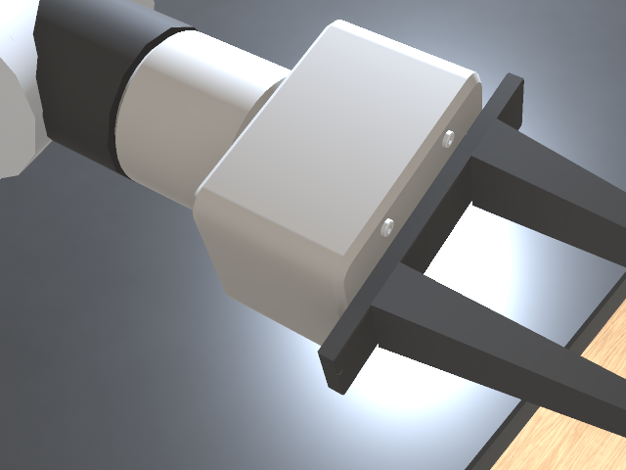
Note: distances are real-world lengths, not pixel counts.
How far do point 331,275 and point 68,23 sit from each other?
131mm

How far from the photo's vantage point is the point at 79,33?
0.340 m

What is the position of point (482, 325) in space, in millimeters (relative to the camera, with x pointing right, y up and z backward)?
(45, -24, -283)

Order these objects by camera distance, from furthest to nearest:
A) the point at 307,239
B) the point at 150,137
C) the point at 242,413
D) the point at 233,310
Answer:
the point at 233,310 → the point at 242,413 → the point at 150,137 → the point at 307,239

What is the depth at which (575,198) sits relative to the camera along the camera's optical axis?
301 mm

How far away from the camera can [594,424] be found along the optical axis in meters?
0.285

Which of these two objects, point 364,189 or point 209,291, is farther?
point 209,291

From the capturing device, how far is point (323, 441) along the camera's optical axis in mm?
508

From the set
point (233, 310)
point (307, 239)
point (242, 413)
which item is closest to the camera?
point (307, 239)

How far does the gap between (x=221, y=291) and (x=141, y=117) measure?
0.264m

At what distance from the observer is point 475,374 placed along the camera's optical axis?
0.295 meters

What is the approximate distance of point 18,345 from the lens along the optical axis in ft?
1.817

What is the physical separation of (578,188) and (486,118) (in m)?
0.036

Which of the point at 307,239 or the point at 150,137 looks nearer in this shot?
the point at 307,239

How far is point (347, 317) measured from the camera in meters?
0.290

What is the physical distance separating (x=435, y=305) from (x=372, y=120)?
0.056 meters

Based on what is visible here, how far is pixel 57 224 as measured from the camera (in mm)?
622

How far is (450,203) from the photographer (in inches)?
12.32

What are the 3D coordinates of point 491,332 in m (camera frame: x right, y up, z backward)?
(0.048, -0.026, -0.282)

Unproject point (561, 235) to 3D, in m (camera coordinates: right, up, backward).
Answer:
(0.074, 0.000, -0.317)

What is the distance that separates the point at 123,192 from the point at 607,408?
42.2 centimetres

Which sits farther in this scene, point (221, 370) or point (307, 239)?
point (221, 370)

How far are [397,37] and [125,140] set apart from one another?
1.526ft
